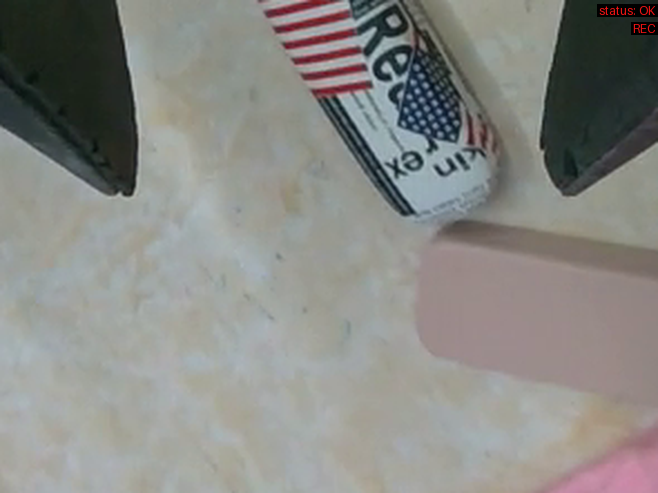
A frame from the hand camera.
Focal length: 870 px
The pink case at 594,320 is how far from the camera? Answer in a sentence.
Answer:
Measured from the camera, the pink case at 594,320 is 0.404 metres away.
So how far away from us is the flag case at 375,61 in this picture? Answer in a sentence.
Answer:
Measured from the camera, the flag case at 375,61 is 0.383 metres away.
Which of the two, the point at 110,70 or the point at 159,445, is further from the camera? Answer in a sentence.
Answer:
Ranking the point at 110,70 and the point at 159,445 by depth, the farther comes out as the point at 159,445.
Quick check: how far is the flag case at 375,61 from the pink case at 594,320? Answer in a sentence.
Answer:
The actual distance between the flag case at 375,61 and the pink case at 594,320 is close to 0.156 metres.
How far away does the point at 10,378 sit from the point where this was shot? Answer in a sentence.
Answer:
The point at 10,378 has a depth from the camera of 0.640 metres.
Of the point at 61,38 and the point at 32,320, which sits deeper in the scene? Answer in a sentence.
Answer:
Measured from the camera, the farther of the point at 61,38 and the point at 32,320 is the point at 32,320.
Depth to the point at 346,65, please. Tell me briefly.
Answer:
The depth of the point at 346,65 is 0.390 metres.
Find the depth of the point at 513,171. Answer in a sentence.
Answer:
From the lens, the point at 513,171 is about 0.421 metres away.
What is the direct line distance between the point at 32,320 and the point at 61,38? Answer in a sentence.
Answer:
The segment joining the point at 32,320 and the point at 61,38 has a length of 0.526 metres.
